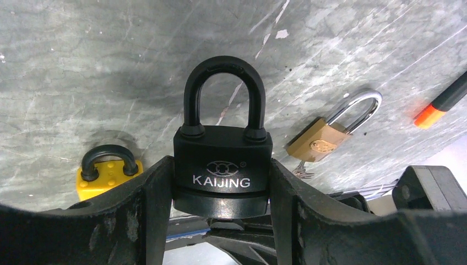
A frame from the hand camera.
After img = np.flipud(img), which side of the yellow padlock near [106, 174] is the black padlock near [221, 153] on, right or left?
right
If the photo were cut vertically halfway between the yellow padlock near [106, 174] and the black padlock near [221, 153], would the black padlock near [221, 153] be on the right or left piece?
right
